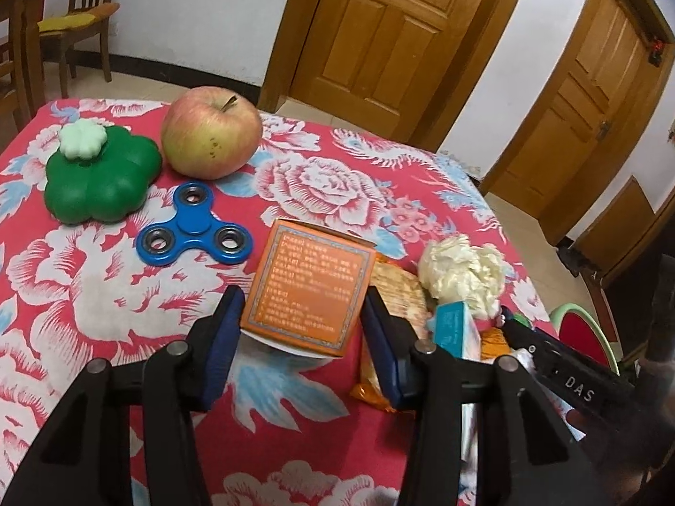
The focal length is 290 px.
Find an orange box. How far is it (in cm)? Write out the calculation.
Position in the image: (309, 292)
Edges: (291, 346), (327, 228)
Apparent span = √((327 − 291)² + (346 − 228)²) = 123 px
True span ≈ 4.9 cm
Distance from the camera = focal length × true span / apparent span = 290 × 4.9 / 123 = 11.6 cm
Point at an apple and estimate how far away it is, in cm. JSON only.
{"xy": [211, 137], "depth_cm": 16.9}
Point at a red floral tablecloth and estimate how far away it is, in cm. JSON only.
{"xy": [73, 283], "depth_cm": 12.3}
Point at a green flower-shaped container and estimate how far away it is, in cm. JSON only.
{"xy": [99, 180], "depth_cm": 14.9}
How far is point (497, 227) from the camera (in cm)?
29.8
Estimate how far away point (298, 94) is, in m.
1.631
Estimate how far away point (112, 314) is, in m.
0.123
